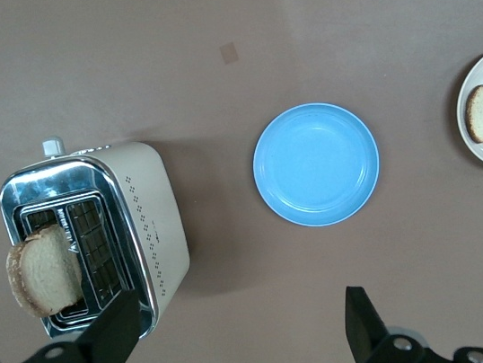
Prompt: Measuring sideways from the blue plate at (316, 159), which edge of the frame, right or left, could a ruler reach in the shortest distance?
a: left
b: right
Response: b

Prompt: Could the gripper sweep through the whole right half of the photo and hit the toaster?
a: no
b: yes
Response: a

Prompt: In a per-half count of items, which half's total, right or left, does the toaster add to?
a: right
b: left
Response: b

